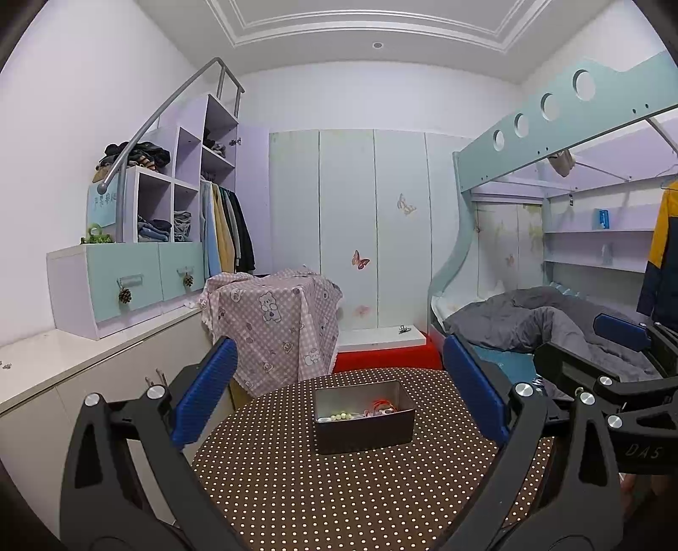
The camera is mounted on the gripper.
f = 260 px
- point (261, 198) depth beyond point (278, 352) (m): 0.62
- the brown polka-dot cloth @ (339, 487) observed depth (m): 0.24
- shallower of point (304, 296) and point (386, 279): point (304, 296)
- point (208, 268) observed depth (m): 1.22
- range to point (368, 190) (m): 1.76
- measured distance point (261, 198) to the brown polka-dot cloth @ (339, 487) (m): 1.70
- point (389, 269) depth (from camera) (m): 1.80
